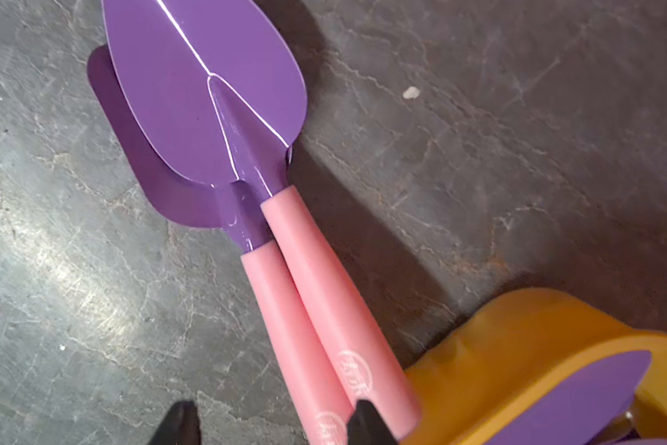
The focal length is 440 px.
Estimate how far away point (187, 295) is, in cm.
21.6
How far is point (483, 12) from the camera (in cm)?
19.8
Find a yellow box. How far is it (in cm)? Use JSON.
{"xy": [536, 335], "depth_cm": 18.4}
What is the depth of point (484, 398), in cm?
17.5
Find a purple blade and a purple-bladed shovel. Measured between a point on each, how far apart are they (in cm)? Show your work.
Purple blade: at (208, 72), depth: about 18.7 cm
Purple-bladed shovel: at (191, 203), depth: about 19.8 cm
Offset across the image: about 5.3 cm
Depth offset = 19.8 - 18.7 = 1.1 cm
Distance = sqrt(offset across the image^2 + depth offset^2) = sqrt(5.3^2 + 1.1^2) = 5.4 cm
